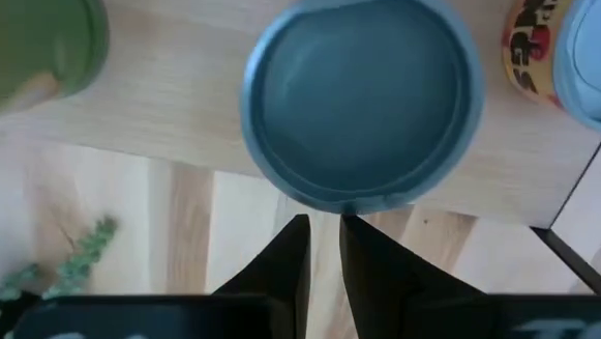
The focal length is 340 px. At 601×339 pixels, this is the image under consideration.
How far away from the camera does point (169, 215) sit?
0.230 metres

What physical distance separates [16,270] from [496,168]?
13.42 inches

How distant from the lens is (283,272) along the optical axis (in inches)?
2.64

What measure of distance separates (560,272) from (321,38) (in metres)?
0.244

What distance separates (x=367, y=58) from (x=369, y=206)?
0.162ft

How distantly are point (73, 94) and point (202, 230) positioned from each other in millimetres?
120

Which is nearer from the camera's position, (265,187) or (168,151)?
(168,151)

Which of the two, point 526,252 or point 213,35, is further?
point 526,252

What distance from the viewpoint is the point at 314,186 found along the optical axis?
118 millimetres

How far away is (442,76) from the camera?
0.362 ft

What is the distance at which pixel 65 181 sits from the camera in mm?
222

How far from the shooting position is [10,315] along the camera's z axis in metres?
0.227

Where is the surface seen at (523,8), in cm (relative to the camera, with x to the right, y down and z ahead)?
(8.2, -5.9, 12.3)

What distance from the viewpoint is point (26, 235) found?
24.3 cm

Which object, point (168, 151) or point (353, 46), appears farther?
point (168, 151)

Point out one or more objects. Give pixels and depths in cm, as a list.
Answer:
- blue-topped can [362,95]: 11.6 cm

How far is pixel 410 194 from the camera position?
11.3 centimetres

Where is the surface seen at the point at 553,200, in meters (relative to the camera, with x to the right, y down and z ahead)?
(0.122, 0.015, 0.162)
